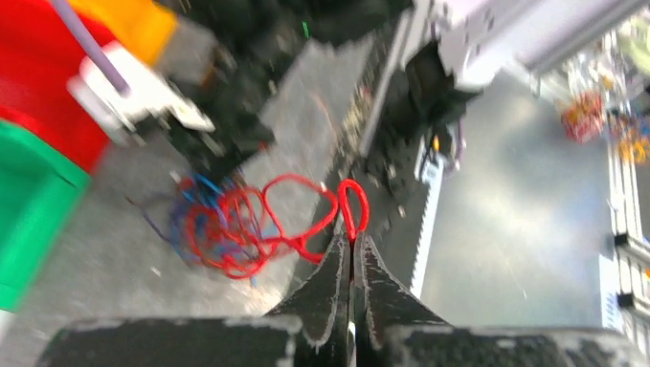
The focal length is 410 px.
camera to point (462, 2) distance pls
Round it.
approx. 73 cm
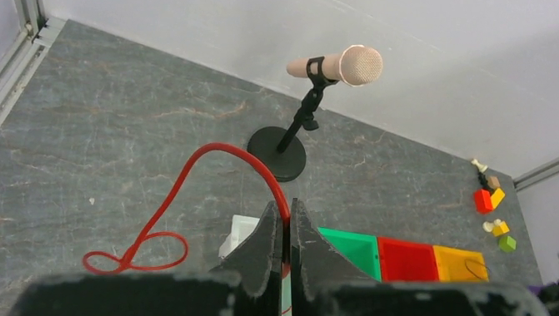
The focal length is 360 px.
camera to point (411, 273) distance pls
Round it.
approx. 64 cm
